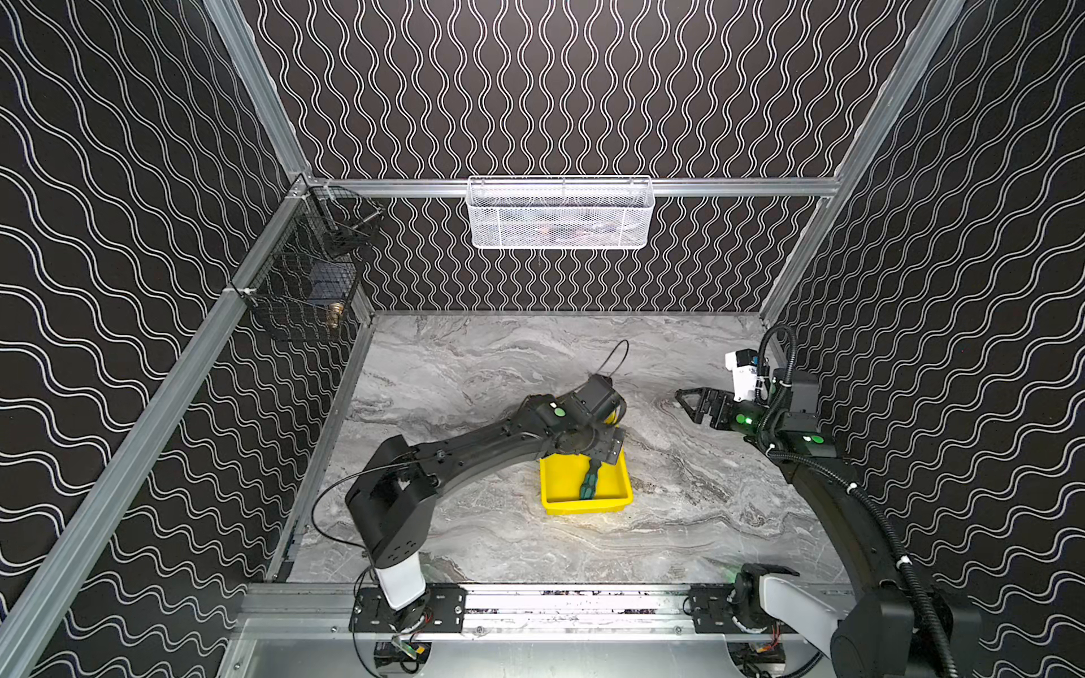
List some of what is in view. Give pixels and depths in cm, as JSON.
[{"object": "aluminium base rail", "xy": [282, 612], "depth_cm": 77.3}, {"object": "aluminium back crossbar", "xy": [316, 186], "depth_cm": 92.8}, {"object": "aluminium left frame rail", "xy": [125, 453], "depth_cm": 53.0}, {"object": "brass item in wire basket", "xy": [334, 308], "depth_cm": 82.9}, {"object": "aluminium corner frame post", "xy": [827, 211], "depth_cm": 97.6}]
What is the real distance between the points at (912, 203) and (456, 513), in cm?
105.2
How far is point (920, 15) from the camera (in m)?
0.73
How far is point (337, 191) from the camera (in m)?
0.93
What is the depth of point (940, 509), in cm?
70.4
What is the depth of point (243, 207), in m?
0.77
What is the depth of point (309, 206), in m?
0.92
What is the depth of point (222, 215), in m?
0.72
